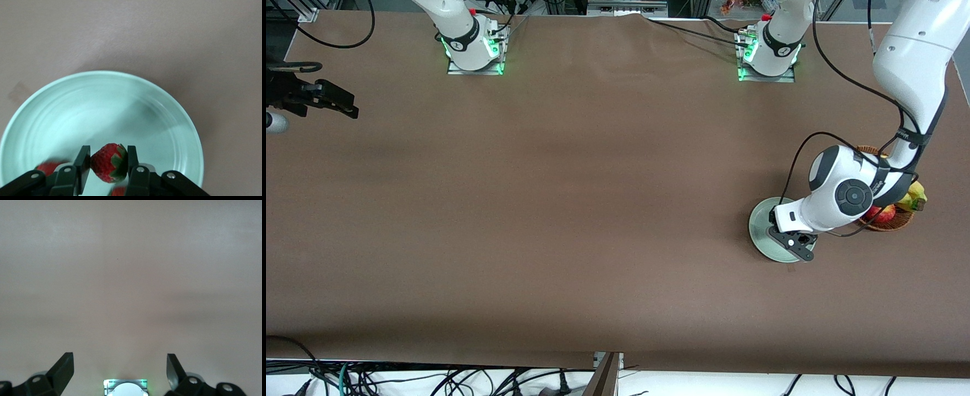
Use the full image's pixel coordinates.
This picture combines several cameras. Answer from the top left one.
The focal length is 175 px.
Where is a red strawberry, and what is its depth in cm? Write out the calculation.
Position in the image: (108, 162)
Opposite edges: (109, 143), (109, 182)
Span in the image = 182 - 143 = 39 px
Physical span ~ 3.1 cm
Depth = focal length * physical span / span in the image = 175 * 3.1 / 39 = 13.9 cm
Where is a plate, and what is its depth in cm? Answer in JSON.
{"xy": [109, 102], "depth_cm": 18.0}
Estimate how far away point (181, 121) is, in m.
0.168
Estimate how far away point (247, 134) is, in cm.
19.1
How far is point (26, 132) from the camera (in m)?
0.173
